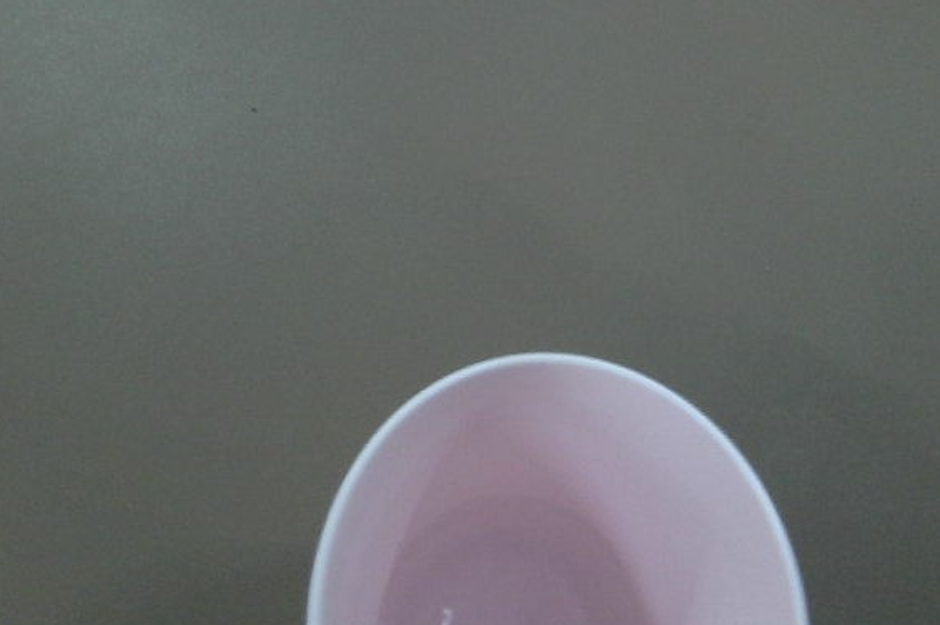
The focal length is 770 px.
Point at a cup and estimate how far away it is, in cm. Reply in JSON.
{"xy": [558, 539], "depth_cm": 18.2}
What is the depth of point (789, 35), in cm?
28.5
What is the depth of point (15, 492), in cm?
18.6
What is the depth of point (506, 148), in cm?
24.8
